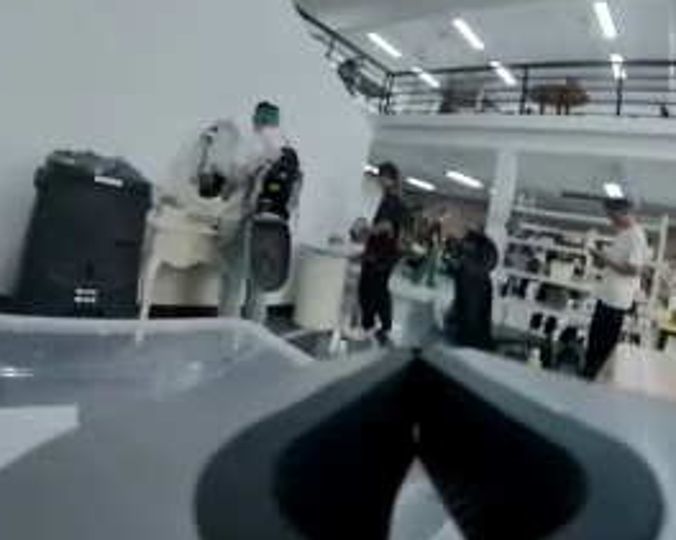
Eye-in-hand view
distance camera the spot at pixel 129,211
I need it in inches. Close to 74 in.
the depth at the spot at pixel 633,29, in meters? The depth is 5.03 m.
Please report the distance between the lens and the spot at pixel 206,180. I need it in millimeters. Close to 2879 mm.
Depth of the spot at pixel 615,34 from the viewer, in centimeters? Depth: 540 cm.
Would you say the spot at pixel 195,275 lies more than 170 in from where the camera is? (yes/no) No
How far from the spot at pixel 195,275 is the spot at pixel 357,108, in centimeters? Straight line: 239 cm.
